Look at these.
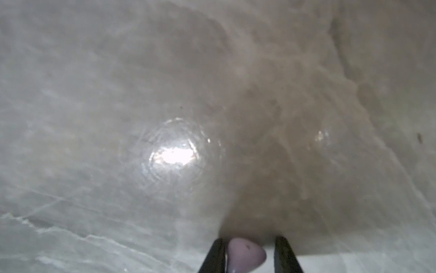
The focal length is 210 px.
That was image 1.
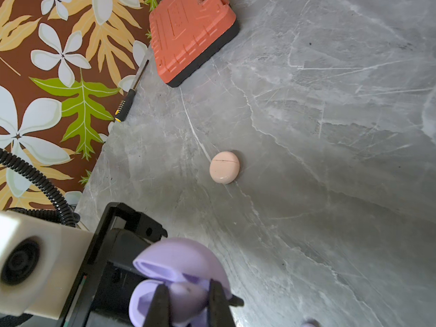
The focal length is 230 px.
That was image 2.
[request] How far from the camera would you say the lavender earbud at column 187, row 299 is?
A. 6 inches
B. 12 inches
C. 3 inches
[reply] C
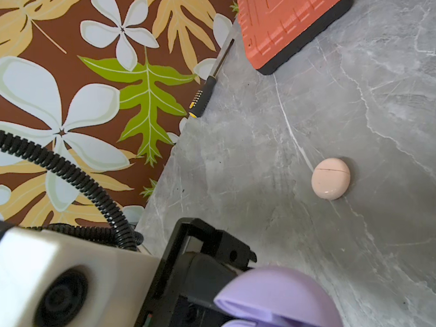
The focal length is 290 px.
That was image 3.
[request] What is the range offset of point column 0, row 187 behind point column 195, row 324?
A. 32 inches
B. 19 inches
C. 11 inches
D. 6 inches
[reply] B
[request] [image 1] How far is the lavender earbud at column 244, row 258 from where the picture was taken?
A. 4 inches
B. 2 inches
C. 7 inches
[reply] A
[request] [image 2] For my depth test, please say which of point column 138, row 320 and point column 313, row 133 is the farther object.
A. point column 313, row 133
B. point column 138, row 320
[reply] A
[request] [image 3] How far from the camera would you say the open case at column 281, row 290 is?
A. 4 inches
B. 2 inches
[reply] A
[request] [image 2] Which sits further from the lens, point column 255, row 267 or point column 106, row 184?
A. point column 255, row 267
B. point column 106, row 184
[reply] B
